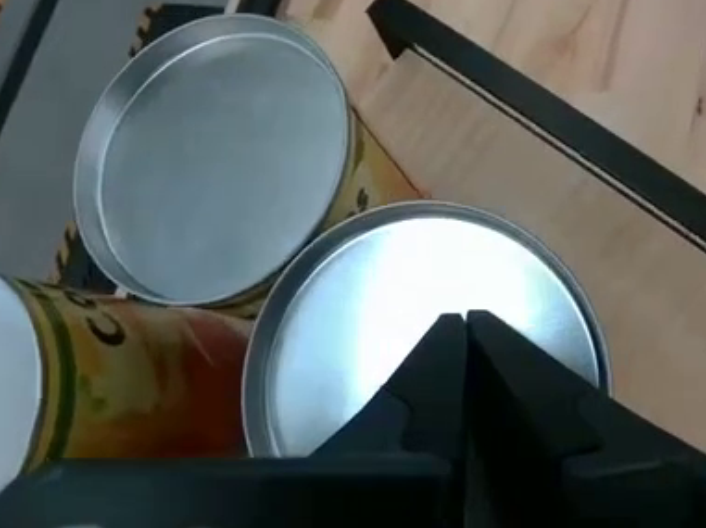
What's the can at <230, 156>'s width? 6.7 cm
